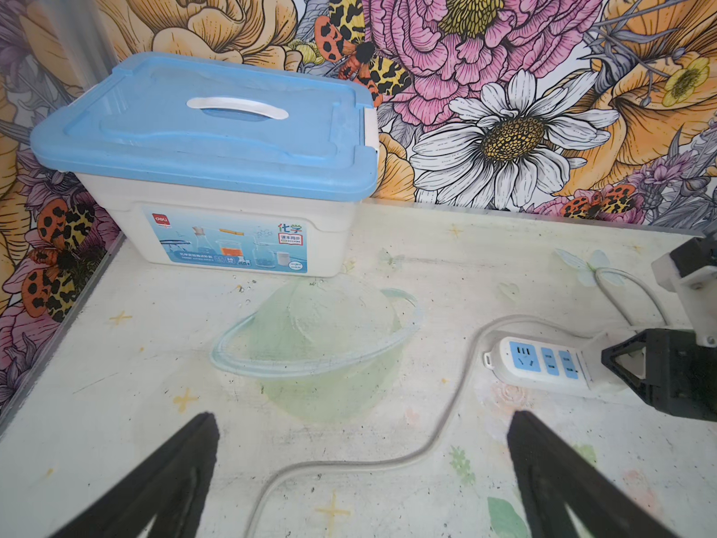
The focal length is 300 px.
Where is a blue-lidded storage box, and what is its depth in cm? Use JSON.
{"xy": [225, 158], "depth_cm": 30.1}
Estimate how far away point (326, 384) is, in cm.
35.1
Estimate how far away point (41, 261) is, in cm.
36.8
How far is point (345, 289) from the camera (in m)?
0.438
